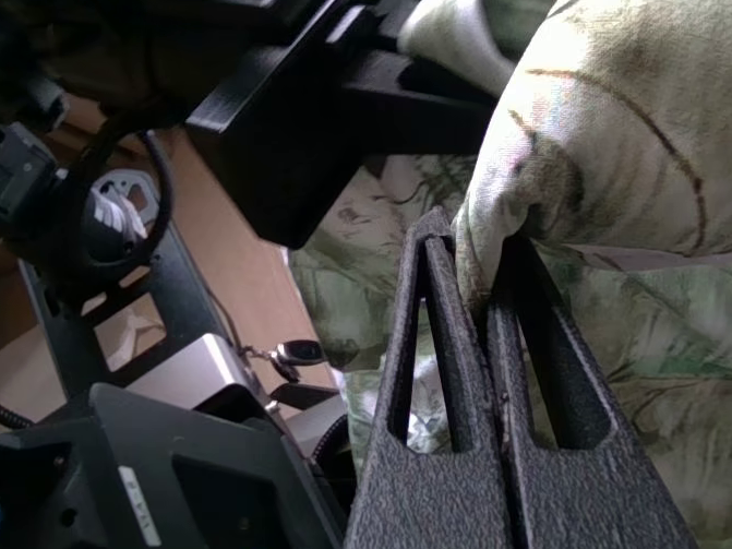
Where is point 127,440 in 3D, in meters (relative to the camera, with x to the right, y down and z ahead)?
(-0.121, 0.084, 0.366)

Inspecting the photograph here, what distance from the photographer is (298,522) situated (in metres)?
0.514

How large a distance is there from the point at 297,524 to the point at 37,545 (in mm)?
219

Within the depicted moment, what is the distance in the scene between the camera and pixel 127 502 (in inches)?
13.23

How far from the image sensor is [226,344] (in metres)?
0.618

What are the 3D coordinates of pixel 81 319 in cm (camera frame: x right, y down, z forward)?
(-26.7, 4.2, 68.0)

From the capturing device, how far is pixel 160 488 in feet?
1.206

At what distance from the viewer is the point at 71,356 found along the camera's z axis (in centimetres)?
66.4

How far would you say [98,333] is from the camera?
0.672m

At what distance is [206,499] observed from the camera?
428 millimetres

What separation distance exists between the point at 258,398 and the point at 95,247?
0.204 metres

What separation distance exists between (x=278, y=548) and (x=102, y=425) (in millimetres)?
200

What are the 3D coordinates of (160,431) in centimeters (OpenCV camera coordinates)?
(-11.5, 8.8, 40.4)

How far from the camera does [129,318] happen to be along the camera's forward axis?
66.9cm

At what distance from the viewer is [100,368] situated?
0.654 meters
